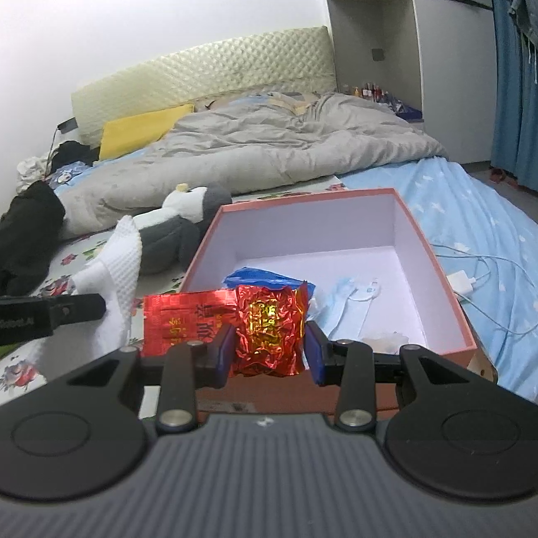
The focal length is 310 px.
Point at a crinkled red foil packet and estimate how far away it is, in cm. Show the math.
Position in the image: (272, 316)
Opposite edges: (269, 373), (272, 289)
Size in pixels = sqrt((272 - 269)**2 + (373 - 289)**2) = 84 px
True size ~ 4.2 cm
Depth = focal length * true size / size in pixels = 310 * 4.2 / 84 = 15.5 cm
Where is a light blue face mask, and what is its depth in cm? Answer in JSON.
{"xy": [341, 314], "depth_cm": 42.7}
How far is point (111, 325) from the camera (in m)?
0.196
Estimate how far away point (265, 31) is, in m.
1.659
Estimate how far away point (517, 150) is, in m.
1.583
